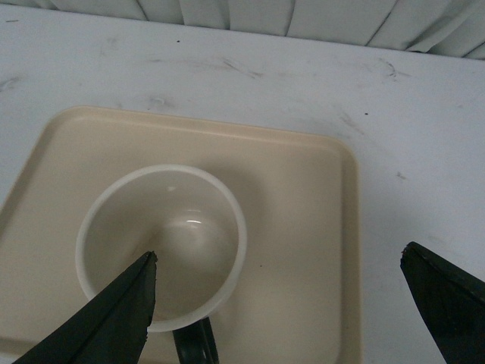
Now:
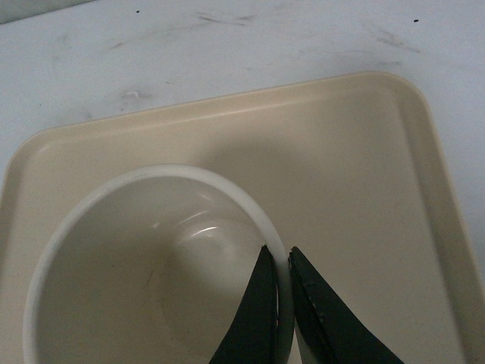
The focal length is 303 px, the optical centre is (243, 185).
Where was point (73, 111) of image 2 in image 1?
[108, 98]
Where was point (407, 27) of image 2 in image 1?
[360, 116]
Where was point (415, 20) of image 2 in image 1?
[366, 113]
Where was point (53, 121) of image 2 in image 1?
[89, 101]
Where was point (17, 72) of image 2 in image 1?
[66, 53]
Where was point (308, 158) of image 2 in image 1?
[275, 181]
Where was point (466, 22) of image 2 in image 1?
[394, 125]
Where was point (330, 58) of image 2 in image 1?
[306, 120]
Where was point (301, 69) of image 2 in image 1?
[286, 121]
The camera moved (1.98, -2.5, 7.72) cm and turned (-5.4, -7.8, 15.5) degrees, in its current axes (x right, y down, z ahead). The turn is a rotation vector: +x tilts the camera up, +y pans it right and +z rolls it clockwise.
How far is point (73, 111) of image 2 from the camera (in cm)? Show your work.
In image 1: (108, 98)
Lens distortion: small
Corrected for the turn = (108, 98) rotated by (5.4, 7.8, -15.5) degrees = (131, 105)
Parallax in x = 131 − 73 = 58 px
Pixels from centre = 131 − 243 = -112 px
Depth = (focal length × move right − pixels from centre × move ahead) / parallax = (303 × 1.98 − (-112) × 7.72) / 58 = (599.94 − (-864.64)) / 58 = 1464.58 / 58 = 25.3 cm
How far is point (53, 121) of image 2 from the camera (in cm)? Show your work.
In image 1: (89, 101)
Lens distortion: small
Corrected for the turn = (89, 101) rotated by (5.4, 7.8, -15.5) degrees = (115, 114)
Parallax in x = 115 − 53 = 62 px
Pixels from centre = 115 − 243 = -128 px
Depth = (focal length × move right − pixels from centre × move ahead) / parallax = (303 × 1.98 − (-128) × 7.72) / 62 = (599.94 − (-988.16)) / 62 = 1588.1 / 62 = 25.6 cm
